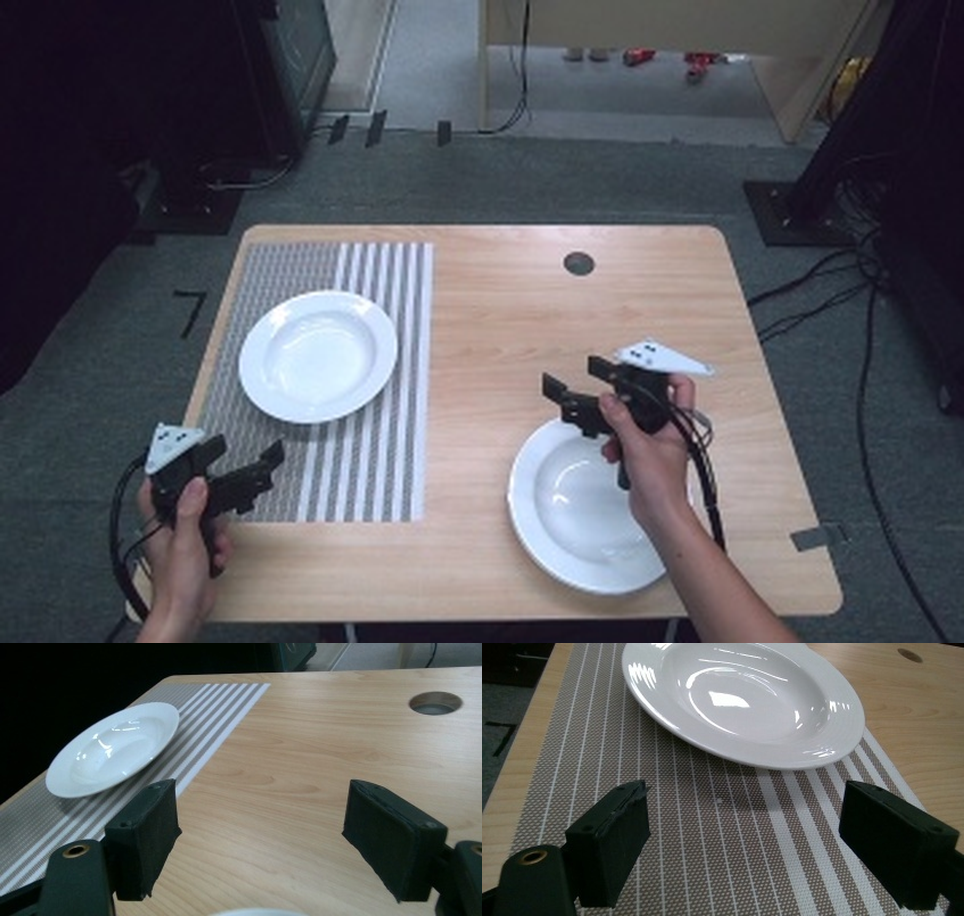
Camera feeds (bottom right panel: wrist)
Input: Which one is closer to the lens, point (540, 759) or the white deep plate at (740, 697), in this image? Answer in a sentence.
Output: The closer one is point (540, 759).
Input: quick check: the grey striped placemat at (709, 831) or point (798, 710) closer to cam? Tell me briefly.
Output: The grey striped placemat at (709, 831), I think.
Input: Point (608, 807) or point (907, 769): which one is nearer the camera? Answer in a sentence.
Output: Point (608, 807) is the nearer one.
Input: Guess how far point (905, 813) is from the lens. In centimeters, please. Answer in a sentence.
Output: That's 6.7 cm.
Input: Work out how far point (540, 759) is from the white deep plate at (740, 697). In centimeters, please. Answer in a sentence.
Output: I'd say 17.4 cm.
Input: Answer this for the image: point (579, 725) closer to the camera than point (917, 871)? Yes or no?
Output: No
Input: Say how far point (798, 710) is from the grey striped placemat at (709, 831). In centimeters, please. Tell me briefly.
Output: Straight line: 15.6 cm.
